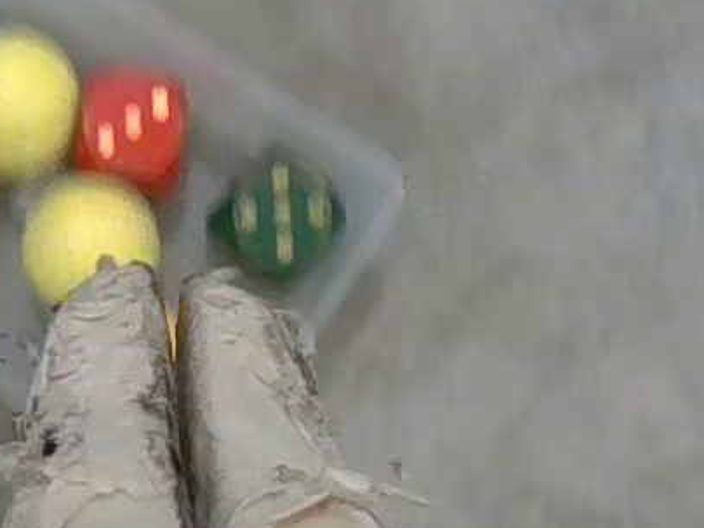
<question>What depth would a depth sensor at the camera report for point (345, 14), in m? Roughly is fine.</question>
<answer>0.60 m</answer>
<question>What's the camera's distance to point (463, 49), in m? Roughly is fine.</question>
<answer>0.61 m</answer>
<question>depth of point (640, 136)
Measure in m. Roughly is fine.</question>
<answer>0.62 m</answer>
<question>How far away from the viewer does point (223, 155) sit, in m? Roughly is fine.</question>
<answer>0.56 m</answer>
<question>Determine whether point (687, 475) is positioned farther from the camera than point (372, 160).</question>
<answer>yes</answer>
